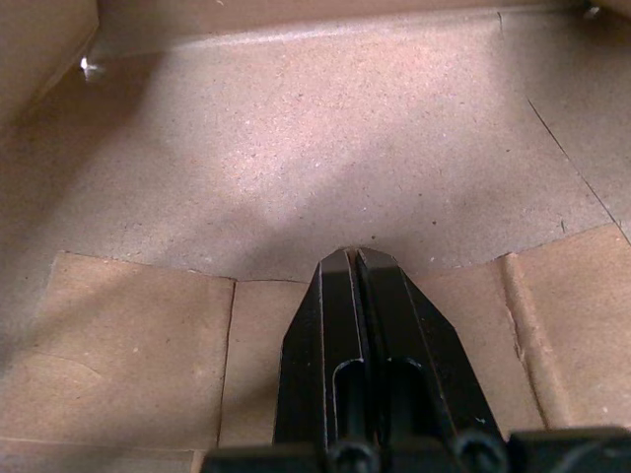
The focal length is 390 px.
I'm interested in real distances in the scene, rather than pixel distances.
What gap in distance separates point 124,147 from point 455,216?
0.102 metres

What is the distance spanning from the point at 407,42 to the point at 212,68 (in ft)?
0.214

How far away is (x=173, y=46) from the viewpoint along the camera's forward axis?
0.426 ft

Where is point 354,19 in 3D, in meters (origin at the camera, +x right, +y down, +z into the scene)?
(0.015, -0.072, 0.127)

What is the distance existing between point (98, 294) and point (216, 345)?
3.4 centimetres

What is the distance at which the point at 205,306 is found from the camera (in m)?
0.100

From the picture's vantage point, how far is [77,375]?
8.9 centimetres

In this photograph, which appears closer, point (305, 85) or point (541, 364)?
point (541, 364)

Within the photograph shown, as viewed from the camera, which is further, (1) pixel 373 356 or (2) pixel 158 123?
(2) pixel 158 123

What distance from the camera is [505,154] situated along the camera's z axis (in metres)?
0.115

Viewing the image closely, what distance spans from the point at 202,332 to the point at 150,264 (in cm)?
2.5

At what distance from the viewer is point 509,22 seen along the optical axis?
5.12 inches

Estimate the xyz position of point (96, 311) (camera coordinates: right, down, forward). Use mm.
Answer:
(-53, 19, 97)

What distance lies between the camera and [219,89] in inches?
4.91

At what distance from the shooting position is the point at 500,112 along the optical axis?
0.395 ft

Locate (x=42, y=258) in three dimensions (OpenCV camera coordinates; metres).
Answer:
(-0.072, 0.006, 0.104)

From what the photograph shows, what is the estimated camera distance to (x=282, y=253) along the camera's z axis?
0.352 ft

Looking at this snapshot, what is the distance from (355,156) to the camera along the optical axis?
0.384 ft

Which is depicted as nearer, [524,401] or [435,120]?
[524,401]

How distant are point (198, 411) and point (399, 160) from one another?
8.6cm

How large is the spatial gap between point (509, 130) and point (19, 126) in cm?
15.1
